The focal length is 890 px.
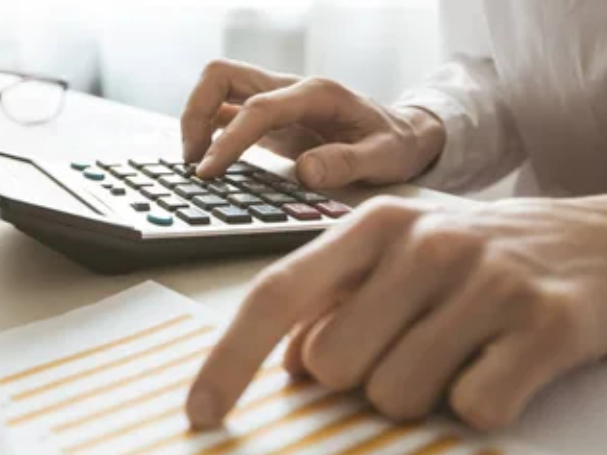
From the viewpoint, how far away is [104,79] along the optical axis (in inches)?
64.5

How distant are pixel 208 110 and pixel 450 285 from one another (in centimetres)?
36

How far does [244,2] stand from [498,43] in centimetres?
64

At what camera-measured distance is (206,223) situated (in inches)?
18.3

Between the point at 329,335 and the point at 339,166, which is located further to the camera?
the point at 339,166

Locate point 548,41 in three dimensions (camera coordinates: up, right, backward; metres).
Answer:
(0.16, 0.21, -0.80)

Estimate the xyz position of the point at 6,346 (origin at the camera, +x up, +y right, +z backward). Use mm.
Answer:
(-49, -123, -358)

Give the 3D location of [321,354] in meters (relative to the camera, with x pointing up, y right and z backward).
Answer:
(-0.05, 0.01, -0.32)

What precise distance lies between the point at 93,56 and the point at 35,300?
1.30 meters

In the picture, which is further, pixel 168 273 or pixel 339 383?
pixel 168 273

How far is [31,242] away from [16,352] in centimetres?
15

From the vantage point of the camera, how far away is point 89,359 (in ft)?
1.14

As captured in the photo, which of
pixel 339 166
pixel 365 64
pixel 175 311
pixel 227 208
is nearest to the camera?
pixel 175 311

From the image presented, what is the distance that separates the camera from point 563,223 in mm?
366

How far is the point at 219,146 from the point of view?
0.57 meters

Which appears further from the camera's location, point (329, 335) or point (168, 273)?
point (168, 273)

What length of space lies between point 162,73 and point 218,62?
2.89 feet

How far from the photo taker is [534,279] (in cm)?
32

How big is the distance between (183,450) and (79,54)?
4.74 ft

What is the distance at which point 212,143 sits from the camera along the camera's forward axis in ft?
2.01

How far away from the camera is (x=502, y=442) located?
30cm

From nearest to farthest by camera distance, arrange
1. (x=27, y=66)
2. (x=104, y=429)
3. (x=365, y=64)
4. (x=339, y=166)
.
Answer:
(x=104, y=429)
(x=339, y=166)
(x=365, y=64)
(x=27, y=66)

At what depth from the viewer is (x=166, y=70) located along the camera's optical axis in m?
1.51
